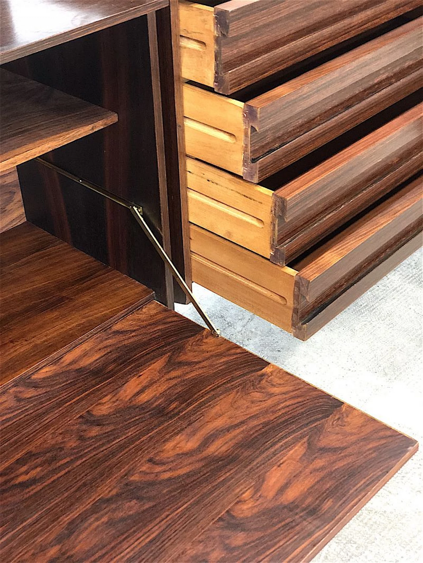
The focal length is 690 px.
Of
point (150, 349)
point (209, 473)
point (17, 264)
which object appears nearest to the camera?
point (209, 473)

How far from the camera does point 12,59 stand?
733 millimetres

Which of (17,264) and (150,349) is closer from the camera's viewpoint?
(150,349)

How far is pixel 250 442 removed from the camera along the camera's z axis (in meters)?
0.83

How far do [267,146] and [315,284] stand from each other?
0.73 feet

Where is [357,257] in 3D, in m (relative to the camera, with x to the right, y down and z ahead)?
(0.24, -0.04, 1.16)

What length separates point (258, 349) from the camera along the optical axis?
129 cm

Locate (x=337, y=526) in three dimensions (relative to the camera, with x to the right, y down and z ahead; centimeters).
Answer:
(13, 26, 73)

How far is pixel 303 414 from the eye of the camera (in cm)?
87

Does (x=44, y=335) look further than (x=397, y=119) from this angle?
No

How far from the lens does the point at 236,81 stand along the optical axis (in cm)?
96

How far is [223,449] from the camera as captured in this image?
825mm

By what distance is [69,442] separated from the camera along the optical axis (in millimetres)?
844

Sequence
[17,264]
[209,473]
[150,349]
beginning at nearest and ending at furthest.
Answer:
1. [209,473]
2. [150,349]
3. [17,264]

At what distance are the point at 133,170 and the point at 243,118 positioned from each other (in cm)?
21

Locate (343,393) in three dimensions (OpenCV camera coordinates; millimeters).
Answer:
(230, 196, 1206)

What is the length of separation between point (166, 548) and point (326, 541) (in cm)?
17

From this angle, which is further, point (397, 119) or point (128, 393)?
point (397, 119)

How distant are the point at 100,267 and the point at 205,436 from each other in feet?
1.38

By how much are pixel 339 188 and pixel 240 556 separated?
0.62 meters

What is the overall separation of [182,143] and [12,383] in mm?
434

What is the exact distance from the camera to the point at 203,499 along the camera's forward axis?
766mm

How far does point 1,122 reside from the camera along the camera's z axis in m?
0.97
